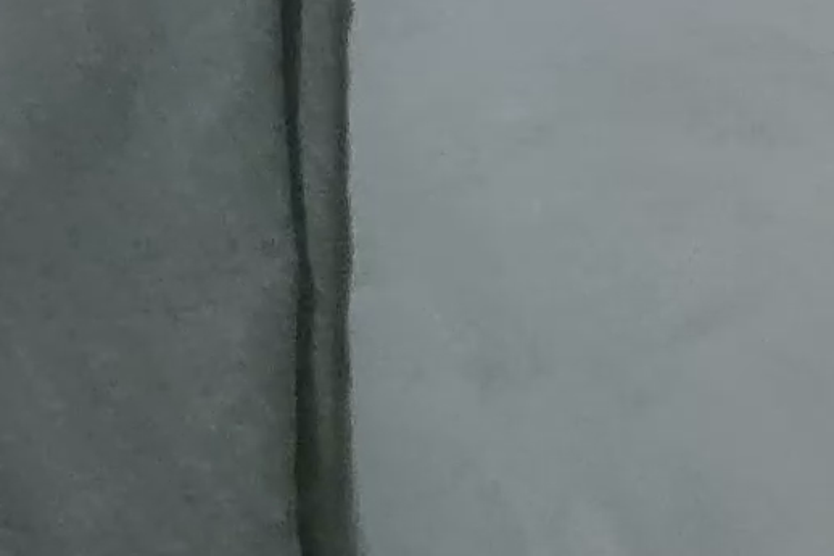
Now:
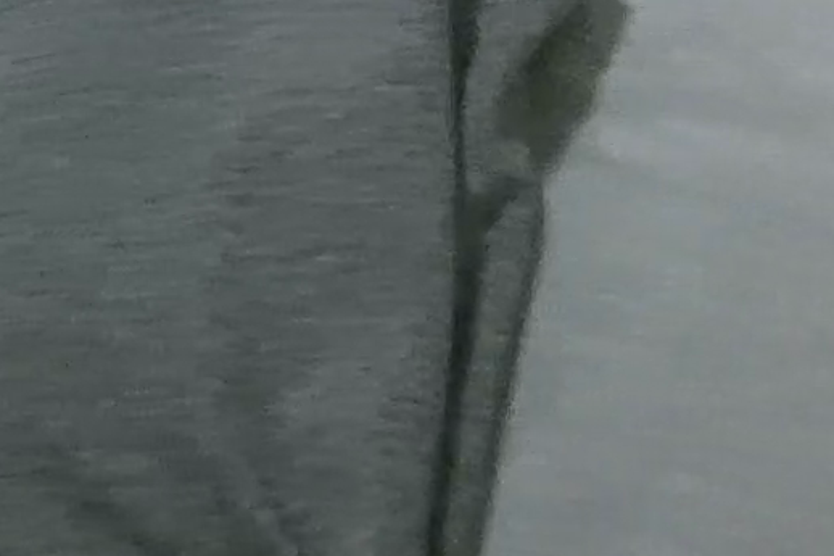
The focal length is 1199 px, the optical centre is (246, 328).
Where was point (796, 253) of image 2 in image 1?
out of view
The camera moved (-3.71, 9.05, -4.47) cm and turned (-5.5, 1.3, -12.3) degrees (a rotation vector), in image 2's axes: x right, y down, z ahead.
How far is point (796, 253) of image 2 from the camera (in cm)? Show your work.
In image 1: out of view, so can't triangulate
Depth ~ 17.8 cm
